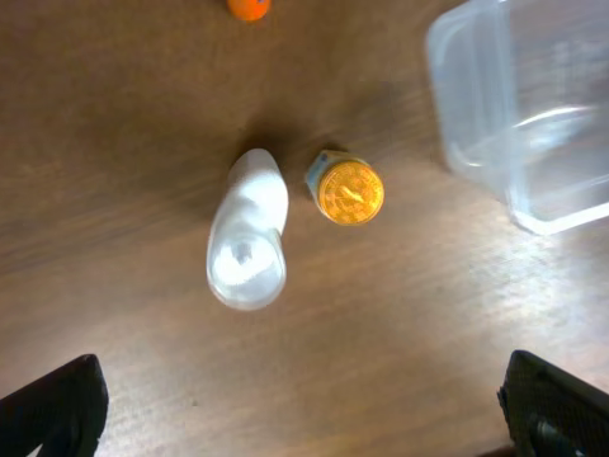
gripper proximity winner the gold-lidded jar vs the white bottle - The white bottle
